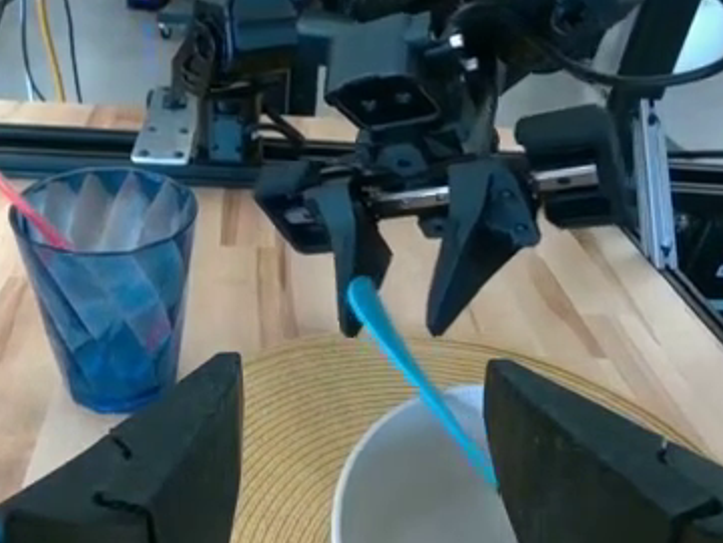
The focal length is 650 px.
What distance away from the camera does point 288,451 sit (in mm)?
345

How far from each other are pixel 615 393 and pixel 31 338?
0.368 m

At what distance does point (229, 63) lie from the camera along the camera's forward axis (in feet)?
1.657

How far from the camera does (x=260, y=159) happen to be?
23.19 inches

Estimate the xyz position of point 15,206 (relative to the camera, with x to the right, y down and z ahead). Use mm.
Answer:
(-166, -31, 299)

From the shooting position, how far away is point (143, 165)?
556 millimetres

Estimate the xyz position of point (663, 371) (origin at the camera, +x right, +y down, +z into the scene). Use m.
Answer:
(0.202, 0.067, 0.451)

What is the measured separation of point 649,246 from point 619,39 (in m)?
0.178

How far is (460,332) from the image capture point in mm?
453

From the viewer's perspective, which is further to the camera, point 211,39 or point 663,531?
point 211,39

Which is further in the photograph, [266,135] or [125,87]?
[125,87]

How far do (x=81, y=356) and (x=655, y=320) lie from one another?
401 mm

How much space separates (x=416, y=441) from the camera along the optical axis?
0.979 ft

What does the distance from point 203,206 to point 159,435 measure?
495 mm

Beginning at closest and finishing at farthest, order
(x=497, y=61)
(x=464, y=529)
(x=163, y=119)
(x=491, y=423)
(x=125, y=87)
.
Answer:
(x=491, y=423)
(x=464, y=529)
(x=497, y=61)
(x=163, y=119)
(x=125, y=87)

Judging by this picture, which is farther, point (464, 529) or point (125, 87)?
point (125, 87)

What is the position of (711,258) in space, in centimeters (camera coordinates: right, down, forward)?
(35.4, -1.3, 68.4)

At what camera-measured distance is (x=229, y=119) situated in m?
0.555

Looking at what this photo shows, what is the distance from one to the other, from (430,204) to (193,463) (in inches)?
10.96

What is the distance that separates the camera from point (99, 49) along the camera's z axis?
3.070 meters

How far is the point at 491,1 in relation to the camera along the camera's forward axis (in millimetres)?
328

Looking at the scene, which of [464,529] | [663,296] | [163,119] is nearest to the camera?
[464,529]

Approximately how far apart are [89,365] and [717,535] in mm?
319
